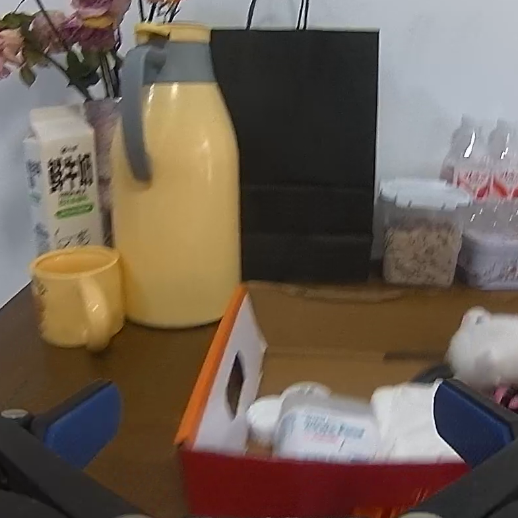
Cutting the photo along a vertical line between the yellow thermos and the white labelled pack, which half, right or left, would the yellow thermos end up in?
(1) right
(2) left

2

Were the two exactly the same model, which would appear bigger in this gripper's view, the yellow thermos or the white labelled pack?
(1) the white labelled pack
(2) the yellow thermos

1

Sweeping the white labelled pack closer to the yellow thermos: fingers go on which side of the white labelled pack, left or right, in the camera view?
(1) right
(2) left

1

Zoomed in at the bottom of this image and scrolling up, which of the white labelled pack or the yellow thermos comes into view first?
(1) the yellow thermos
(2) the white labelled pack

2

